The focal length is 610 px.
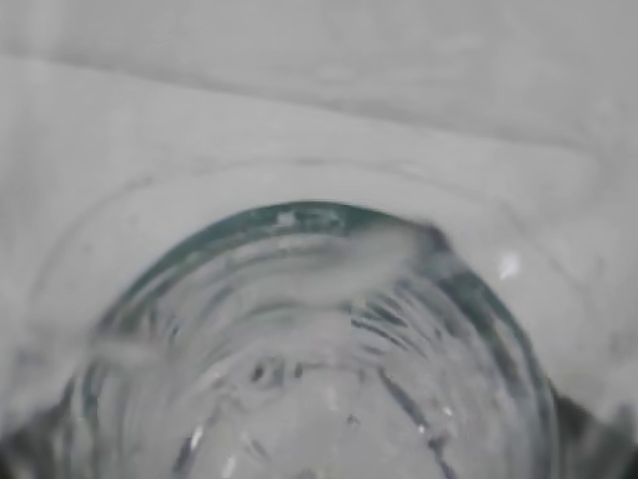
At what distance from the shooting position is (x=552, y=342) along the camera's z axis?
1.009 ft

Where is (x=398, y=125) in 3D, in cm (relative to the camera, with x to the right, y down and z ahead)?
(6.4, -9.1, 48.8)

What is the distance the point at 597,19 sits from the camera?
42.0 cm

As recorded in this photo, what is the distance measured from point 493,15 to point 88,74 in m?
0.346

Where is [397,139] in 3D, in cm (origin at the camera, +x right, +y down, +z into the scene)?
(6.1, -7.7, 47.1)

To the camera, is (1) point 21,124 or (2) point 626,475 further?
(1) point 21,124

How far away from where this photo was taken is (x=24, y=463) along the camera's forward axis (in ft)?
0.251

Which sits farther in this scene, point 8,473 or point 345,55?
point 345,55

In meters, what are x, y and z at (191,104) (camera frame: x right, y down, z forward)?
(-0.106, -0.112, 0.503)

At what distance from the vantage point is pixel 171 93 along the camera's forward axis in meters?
0.517

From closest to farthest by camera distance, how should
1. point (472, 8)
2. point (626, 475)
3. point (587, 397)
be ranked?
point (626, 475) < point (587, 397) < point (472, 8)

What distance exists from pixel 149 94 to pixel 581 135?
351mm

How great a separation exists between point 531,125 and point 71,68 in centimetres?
40.0

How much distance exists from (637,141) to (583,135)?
0.038 metres

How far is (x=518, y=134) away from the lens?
19.25 inches

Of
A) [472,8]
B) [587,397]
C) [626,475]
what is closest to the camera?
[626,475]

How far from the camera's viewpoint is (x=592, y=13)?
1.372 ft

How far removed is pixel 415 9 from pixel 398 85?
0.063 meters

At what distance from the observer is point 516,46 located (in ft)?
1.466

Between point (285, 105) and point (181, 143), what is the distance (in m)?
0.100

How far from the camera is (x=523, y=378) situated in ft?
0.320

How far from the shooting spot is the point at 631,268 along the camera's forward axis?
0.353 metres

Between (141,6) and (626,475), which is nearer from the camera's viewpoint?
(626,475)
